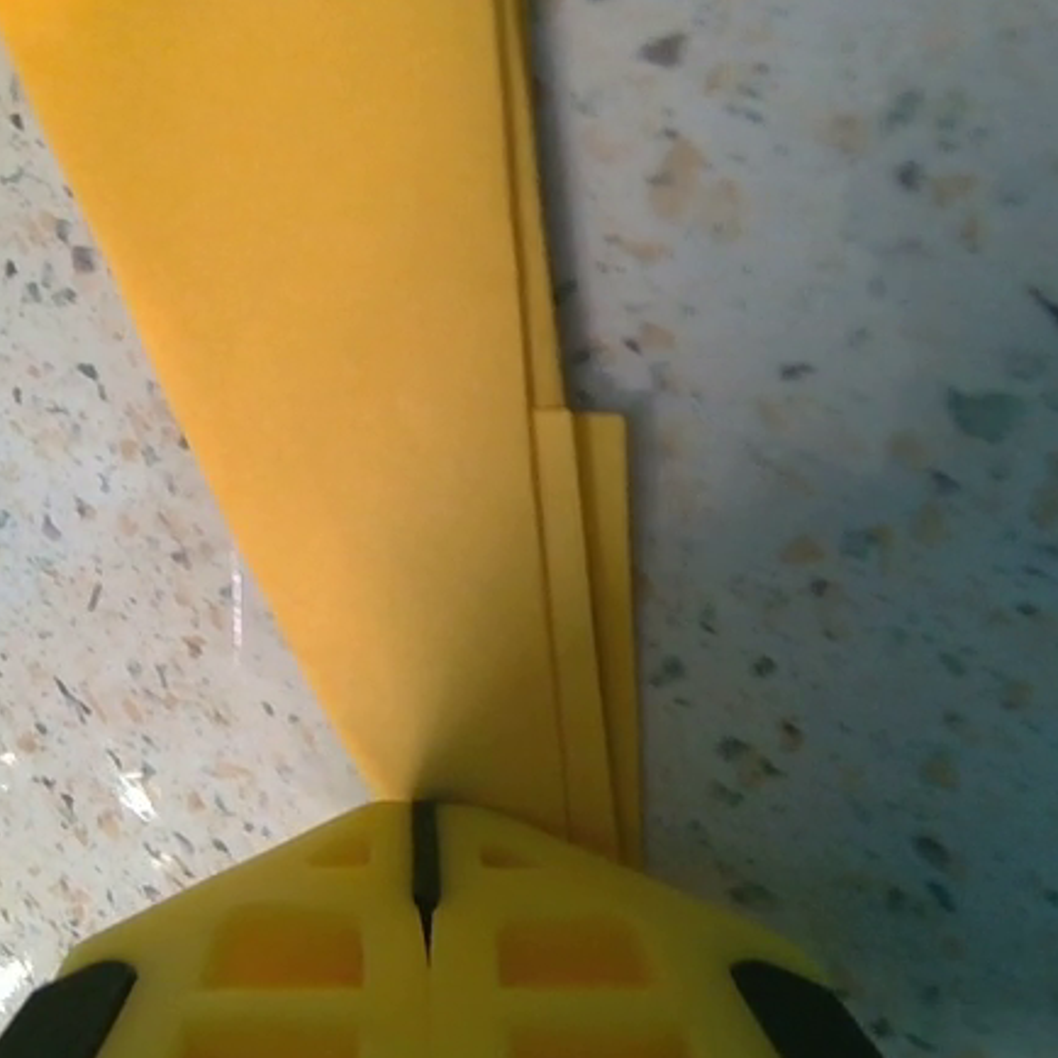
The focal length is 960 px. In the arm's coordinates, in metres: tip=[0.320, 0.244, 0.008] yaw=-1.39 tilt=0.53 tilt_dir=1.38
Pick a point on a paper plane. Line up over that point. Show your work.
Paper plane: pixel (340, 347)
Spot straight below the gripper: (443, 846)
Error right in the picture ≈ -0.007 m
Error up in the picture ≈ 0.050 m
Picture right, in the arm's axes = (cos(yaw), sin(yaw)) = (cos(-1.39), sin(-1.39)) = (0.180, -0.984)
Picture up, in the arm's axes = (-sin(yaw), cos(yaw)) = (0.984, 0.180)
Move = error right × picture right + error up × picture up = -0.007 × (0.180, -0.984) + 0.050 × (0.984, 0.180) = (0.048, 0.016) m
Target = tip + move = (0.320, 0.244) + (0.048, 0.016) = (0.368, 0.260) m
Distance to move = √(0.048² + 0.016²) = 0.051 m
Lined up before the move (within 0.02 m)? 0.051 ≥ 0.02, so no
